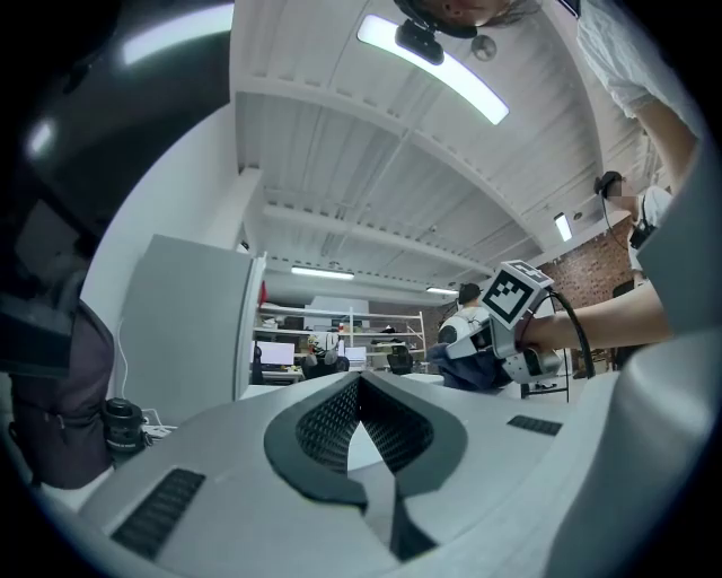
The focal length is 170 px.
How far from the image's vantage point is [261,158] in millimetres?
1419

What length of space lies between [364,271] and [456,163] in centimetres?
295.2

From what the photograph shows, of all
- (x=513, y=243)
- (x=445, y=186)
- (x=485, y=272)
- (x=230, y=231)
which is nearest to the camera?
(x=230, y=231)

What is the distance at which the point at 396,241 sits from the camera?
274.9 cm

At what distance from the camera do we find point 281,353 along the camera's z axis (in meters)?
2.507

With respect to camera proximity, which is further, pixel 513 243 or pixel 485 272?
pixel 485 272

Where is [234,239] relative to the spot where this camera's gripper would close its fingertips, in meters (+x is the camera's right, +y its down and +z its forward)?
(-1.014, -0.428, 1.078)

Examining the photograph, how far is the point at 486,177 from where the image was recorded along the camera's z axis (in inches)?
65.09

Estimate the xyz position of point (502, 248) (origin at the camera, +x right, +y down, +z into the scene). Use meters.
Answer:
(3.247, -0.836, 3.136)

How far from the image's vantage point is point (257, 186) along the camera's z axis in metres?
1.496

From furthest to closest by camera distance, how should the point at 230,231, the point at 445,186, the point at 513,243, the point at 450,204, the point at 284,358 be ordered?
the point at 513,243 → the point at 284,358 → the point at 450,204 → the point at 445,186 → the point at 230,231

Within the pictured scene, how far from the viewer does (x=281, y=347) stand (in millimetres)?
2541

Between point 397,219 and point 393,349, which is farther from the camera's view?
point 393,349

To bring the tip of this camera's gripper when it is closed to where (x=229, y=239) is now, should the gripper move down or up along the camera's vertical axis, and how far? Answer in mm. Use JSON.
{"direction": "up", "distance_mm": 426}

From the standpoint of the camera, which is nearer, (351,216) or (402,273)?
(351,216)

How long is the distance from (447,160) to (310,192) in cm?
158.7

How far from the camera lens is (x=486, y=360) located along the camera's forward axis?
0.225 m

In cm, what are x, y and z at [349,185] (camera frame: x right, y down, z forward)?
(-10.8, -120.7, 188.2)

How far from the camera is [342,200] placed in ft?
6.870

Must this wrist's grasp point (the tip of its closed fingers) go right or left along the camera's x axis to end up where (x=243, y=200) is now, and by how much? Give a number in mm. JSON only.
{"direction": "left", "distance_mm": 1074}

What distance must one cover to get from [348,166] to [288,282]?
269.0 cm

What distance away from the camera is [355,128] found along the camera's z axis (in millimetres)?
1249

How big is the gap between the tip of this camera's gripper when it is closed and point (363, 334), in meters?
3.586

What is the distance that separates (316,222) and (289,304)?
288.4 centimetres

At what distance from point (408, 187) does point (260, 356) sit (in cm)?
292.3

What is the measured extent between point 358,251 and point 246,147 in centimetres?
239.7

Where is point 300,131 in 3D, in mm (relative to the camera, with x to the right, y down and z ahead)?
(-538, -1448, 1232)
